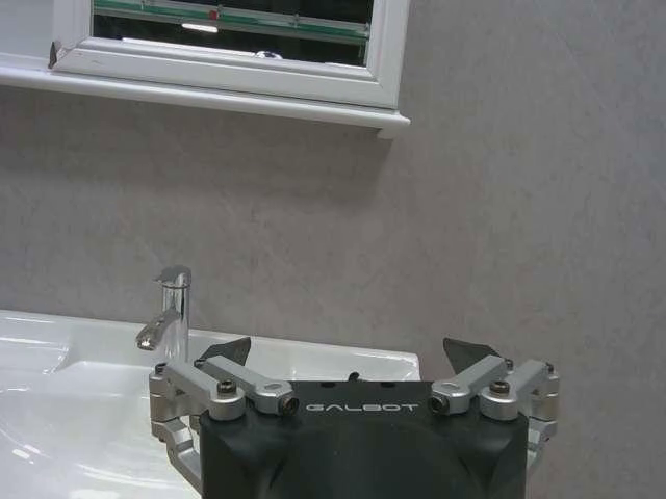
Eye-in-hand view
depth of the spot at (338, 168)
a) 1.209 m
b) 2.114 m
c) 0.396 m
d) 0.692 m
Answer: d
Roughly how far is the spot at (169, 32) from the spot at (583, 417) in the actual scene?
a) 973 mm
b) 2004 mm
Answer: a
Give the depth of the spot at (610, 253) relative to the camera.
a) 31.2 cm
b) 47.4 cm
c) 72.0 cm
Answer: c
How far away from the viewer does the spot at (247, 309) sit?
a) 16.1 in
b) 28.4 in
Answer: b
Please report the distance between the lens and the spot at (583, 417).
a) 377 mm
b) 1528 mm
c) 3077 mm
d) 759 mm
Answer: d
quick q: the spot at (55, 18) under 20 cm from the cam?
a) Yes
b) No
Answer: b
